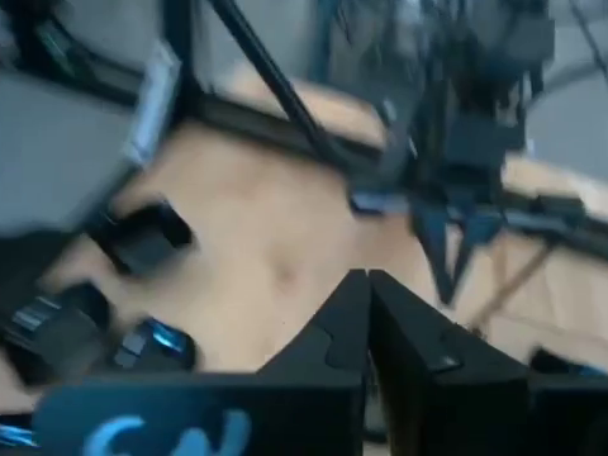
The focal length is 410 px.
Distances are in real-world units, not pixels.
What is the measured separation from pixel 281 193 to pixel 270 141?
88mm

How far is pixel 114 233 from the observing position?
1.462 feet

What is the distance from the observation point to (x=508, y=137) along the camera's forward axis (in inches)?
11.24

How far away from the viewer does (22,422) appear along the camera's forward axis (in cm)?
32.2

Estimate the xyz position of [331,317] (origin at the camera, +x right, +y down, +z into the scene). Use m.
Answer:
(0.005, 0.017, 0.077)

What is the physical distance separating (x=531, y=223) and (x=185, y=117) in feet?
1.567

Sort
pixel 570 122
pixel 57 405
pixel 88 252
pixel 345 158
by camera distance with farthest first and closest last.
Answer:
pixel 570 122 → pixel 345 158 → pixel 88 252 → pixel 57 405

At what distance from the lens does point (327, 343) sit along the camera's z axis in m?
0.067

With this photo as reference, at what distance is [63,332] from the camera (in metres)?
0.371

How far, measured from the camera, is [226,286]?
447 mm

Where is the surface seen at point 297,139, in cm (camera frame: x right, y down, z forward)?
(-0.9, -12.5, 59.0)

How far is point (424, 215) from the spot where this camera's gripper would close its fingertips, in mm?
230

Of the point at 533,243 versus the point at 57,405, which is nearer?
the point at 57,405

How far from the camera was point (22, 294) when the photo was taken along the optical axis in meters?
0.396

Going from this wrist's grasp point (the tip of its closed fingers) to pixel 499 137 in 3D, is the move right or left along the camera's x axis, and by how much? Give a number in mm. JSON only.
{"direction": "right", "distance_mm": 124}

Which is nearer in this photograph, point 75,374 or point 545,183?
point 75,374

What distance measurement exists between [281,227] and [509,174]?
381mm

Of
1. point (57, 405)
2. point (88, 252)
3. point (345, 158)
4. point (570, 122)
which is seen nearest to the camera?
point (57, 405)

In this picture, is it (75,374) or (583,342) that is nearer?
(75,374)

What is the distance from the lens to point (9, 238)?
1.494ft

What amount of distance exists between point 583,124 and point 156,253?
8.475 ft

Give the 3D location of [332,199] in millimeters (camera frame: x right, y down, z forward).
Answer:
(39, -39, 558)

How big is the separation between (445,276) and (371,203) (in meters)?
0.088

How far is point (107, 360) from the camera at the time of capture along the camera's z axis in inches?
14.04

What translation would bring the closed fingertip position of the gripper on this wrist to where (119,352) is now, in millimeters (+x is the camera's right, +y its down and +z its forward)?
(-174, 89, 255)

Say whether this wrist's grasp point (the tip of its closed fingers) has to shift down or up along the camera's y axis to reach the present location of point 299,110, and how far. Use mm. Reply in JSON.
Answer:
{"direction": "up", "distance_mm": 177}

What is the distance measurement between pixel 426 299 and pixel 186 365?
0.889 feet
